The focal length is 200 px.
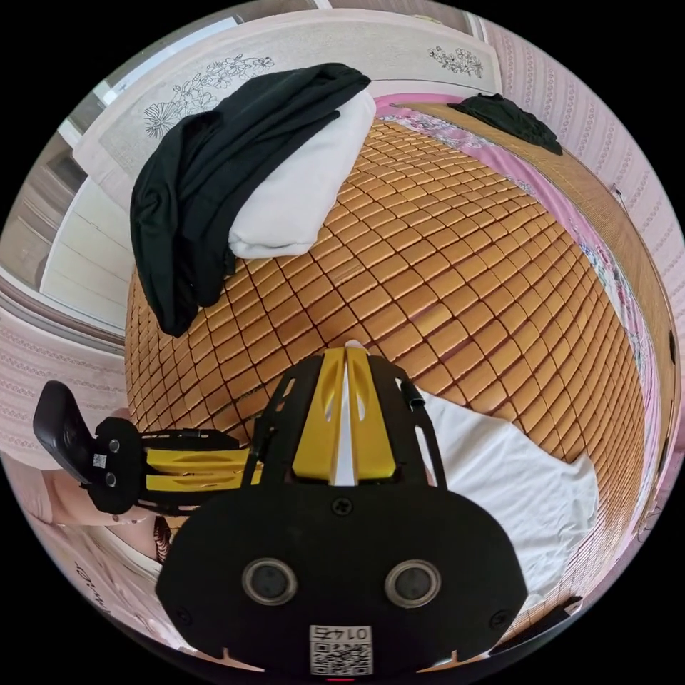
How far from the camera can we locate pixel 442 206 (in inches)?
7.20

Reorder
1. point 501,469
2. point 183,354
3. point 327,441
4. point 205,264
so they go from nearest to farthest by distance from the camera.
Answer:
1. point 327,441
2. point 501,469
3. point 205,264
4. point 183,354

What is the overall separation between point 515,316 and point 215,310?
315 millimetres

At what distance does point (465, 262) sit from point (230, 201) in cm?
21.9

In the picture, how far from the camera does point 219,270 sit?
0.176 m

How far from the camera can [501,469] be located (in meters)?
0.121

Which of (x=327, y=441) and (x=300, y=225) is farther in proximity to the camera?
(x=300, y=225)

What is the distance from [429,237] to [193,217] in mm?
221

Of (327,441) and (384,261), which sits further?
(384,261)

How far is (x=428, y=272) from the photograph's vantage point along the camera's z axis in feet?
0.551

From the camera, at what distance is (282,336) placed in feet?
0.590

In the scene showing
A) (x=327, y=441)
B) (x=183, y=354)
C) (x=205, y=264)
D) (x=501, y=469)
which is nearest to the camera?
(x=327, y=441)

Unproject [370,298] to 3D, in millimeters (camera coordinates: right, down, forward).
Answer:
(24, -46, 172)

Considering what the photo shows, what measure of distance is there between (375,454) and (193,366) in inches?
8.86

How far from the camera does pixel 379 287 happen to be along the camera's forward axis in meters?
0.173

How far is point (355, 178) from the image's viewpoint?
21.7cm

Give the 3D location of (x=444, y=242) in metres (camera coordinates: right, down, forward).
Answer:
(0.102, -0.108, 0.171)

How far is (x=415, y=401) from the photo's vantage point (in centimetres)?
7.9

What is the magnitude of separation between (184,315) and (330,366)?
0.664ft

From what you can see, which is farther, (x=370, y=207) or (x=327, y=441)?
(x=370, y=207)

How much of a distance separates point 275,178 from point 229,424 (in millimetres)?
230

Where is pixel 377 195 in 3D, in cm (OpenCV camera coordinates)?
(4.2, -18.9, 20.1)

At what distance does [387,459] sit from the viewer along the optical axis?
0.197 feet
